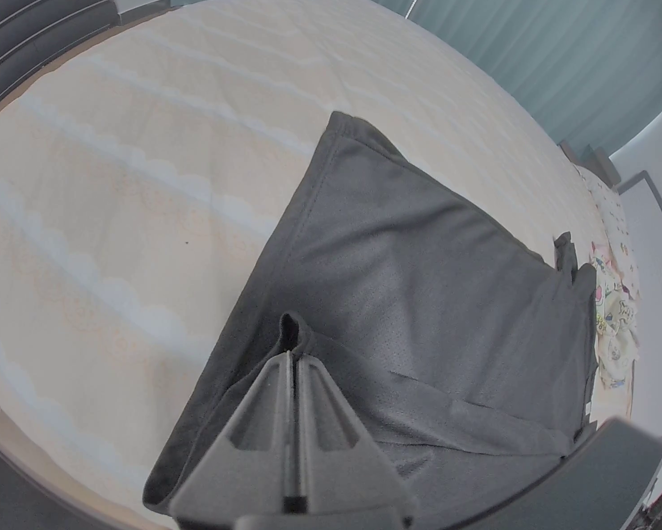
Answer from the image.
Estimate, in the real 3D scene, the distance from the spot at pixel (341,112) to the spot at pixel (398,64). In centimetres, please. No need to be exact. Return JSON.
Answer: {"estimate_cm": 27}
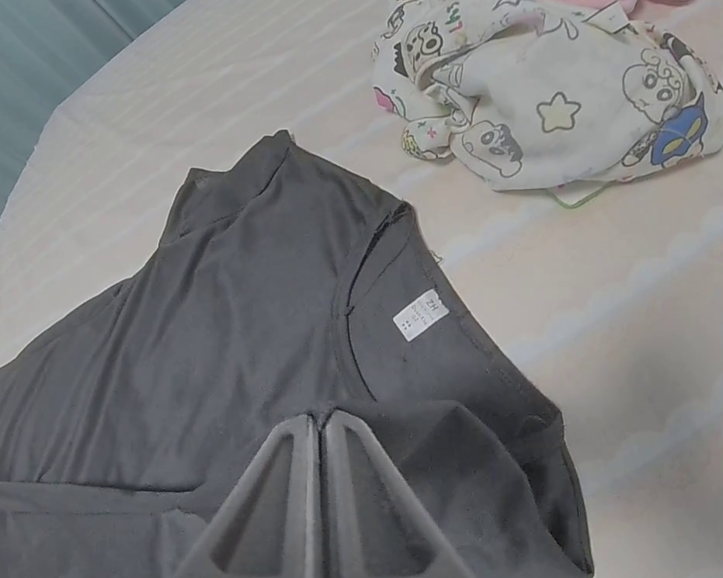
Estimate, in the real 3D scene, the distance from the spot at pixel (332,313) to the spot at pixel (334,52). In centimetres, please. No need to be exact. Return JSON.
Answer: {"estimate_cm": 33}
